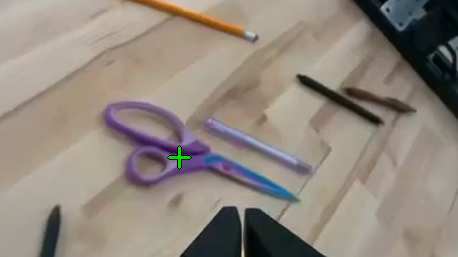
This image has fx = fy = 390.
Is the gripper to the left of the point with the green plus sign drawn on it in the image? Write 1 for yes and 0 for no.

0

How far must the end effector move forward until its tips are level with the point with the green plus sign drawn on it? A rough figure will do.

~23 cm

